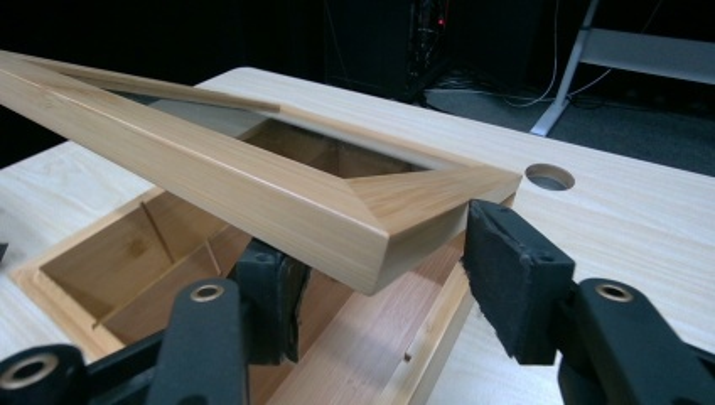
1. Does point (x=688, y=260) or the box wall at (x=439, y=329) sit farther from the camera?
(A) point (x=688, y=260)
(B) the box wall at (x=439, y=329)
A
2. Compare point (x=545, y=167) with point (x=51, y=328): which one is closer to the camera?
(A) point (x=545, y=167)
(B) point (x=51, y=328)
B
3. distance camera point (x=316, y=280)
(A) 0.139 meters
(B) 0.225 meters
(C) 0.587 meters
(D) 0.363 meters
B
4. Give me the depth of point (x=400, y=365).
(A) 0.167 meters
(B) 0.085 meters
A
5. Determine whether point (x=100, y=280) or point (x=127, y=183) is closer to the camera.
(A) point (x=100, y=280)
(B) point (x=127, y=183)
A
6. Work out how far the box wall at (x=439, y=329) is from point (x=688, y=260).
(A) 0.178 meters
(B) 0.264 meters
B
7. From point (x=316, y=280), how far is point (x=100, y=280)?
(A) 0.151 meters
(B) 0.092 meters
A
